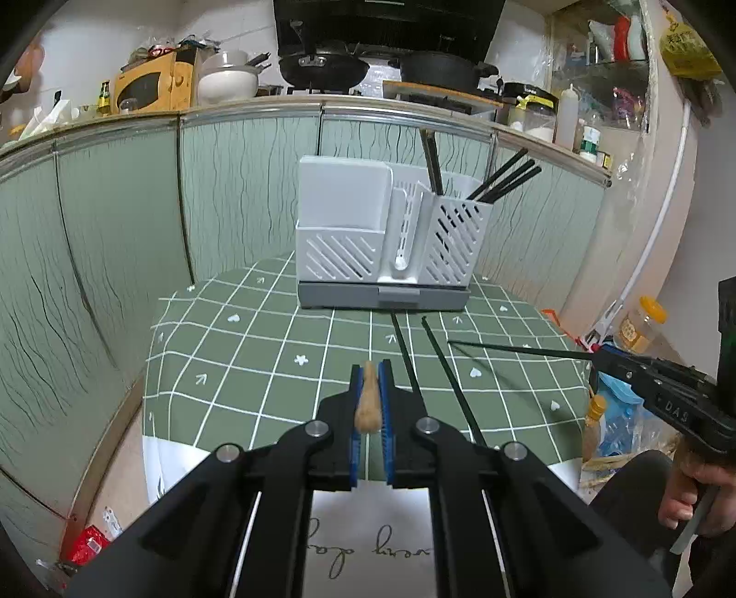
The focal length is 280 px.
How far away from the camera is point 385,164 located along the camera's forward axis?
315 millimetres

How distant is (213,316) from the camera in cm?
32.4

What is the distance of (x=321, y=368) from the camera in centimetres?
28.6

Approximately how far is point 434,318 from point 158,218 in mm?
797

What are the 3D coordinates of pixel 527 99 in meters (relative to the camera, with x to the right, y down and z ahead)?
(0.592, -0.765, 0.716)

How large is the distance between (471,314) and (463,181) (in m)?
0.20

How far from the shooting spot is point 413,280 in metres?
0.38

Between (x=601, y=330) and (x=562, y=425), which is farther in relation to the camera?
(x=601, y=330)

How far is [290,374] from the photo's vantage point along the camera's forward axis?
0.27 meters

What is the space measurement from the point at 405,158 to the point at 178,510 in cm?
76.0

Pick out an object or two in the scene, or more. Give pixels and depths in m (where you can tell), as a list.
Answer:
- white utensil holder [387, 239]: 0.338 m
- cabinet fronts [115, 258]
- green checked table [239, 368]: 0.268 m
- wooden chopstick [368, 405]: 0.092 m

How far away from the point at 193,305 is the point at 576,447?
501 millimetres

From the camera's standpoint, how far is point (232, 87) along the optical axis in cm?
54.2

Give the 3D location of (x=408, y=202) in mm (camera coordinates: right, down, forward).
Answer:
(47, -119, 310)

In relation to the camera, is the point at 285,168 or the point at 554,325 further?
the point at 285,168

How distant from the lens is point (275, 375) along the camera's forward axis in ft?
0.88

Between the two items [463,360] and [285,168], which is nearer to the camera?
[463,360]

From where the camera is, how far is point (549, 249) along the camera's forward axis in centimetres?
74.6
